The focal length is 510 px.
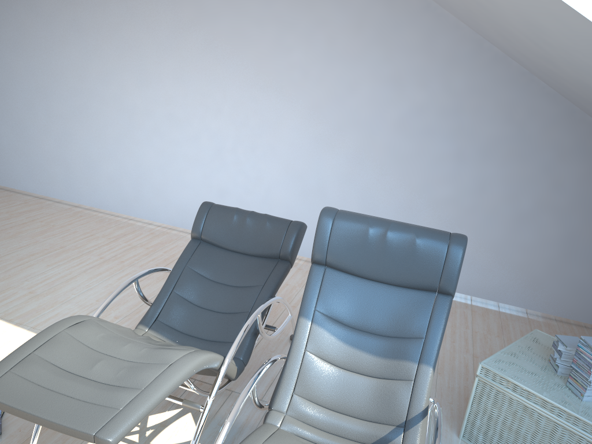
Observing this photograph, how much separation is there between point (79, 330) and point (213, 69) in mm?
3442

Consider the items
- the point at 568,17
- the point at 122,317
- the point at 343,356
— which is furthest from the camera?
the point at 122,317

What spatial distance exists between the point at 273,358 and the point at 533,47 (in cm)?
224

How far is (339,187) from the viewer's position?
16.4 ft

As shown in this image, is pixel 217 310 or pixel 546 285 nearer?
pixel 217 310

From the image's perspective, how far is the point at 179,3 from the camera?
5005 mm

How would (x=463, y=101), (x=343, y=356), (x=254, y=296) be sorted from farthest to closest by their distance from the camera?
1. (x=463, y=101)
2. (x=254, y=296)
3. (x=343, y=356)

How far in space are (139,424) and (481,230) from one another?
3344 mm

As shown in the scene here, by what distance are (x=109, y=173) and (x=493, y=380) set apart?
4.56 meters

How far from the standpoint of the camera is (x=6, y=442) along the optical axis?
8.26 feet

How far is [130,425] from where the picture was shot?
5.84 ft

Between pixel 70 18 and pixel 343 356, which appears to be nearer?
pixel 343 356

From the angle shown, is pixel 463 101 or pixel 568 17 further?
pixel 463 101

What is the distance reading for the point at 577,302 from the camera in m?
4.59

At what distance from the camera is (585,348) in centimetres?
258

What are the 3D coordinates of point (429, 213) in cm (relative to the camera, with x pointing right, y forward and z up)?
(125, 479, 8)

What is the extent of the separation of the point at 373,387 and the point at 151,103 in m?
4.07

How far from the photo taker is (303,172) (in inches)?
199

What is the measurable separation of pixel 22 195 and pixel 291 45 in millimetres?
3751

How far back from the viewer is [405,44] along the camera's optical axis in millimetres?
4479

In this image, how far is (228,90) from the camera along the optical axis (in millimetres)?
5082

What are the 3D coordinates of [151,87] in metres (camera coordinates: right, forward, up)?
(-1.50, 5.33, 1.40)

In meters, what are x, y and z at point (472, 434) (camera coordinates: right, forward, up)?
(1.01, 2.92, -1.21)
